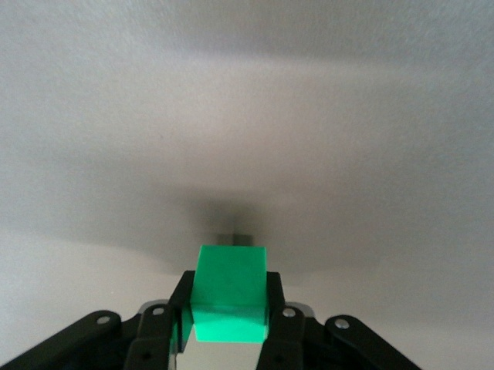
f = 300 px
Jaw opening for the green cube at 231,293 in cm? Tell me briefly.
About 3.4 cm, judging by the image.
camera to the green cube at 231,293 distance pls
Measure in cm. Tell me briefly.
Its depth is about 13.5 cm.
